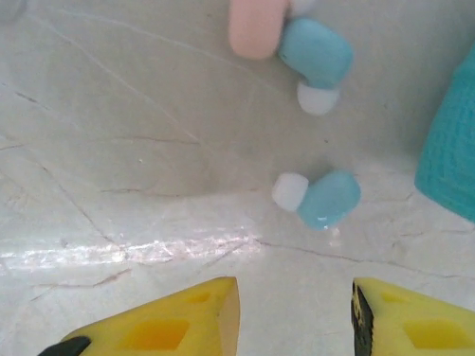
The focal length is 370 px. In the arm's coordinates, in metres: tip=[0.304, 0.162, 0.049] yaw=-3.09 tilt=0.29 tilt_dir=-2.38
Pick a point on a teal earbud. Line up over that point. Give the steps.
Teal earbud: pixel (322, 198)
Spot straight below the gripper: (270, 230)
Gap right in the picture ≈ 0.016 m
Gap up in the picture ≈ 0.014 m
Picture right, in the arm's axes = (cos(yaw), sin(yaw)) = (cos(-3.09), sin(-3.09)) = (-0.999, -0.052)
Picture up, in the arm's axes = (-sin(yaw), cos(yaw)) = (0.052, -0.999)
Move = gap right · picture right + gap up · picture up = 0.016 · (-0.999, -0.052) + 0.014 · (0.052, -0.999) = (-0.015, -0.015) m
New position = tip + move = (0.304, 0.162) + (-0.015, -0.015) = (0.289, 0.147) m
Length of the move = √((-0.015)² + (-0.015)²) = 0.021 m
Lined up before moving (within 0.02 m)? 0.021 ≥ 0.02, so no
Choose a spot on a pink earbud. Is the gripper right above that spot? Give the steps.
Pink earbud: pixel (258, 15)
Spot straight below the gripper: (270, 230)
Gap right in the picture ≈ -0.003 m
Gap up in the picture ≈ 0.068 m
Picture right, in the arm's axes = (cos(yaw), sin(yaw)) = (cos(-3.09), sin(-3.09)) = (-0.999, -0.052)
Picture up, in the arm's axes = (-sin(yaw), cos(yaw)) = (0.052, -0.999)
Move = gap right · picture right + gap up · picture up = -0.003 · (-0.999, -0.052) + 0.068 · (0.052, -0.999) = (0.007, -0.068) m
New position = tip + move = (0.304, 0.162) + (0.007, -0.068) = (0.311, 0.094) m
Length of the move = √(0.007² + (-0.068)²) = 0.068 m
Lined up (within 0.02 m)? 0.068 ≥ 0.02, so no
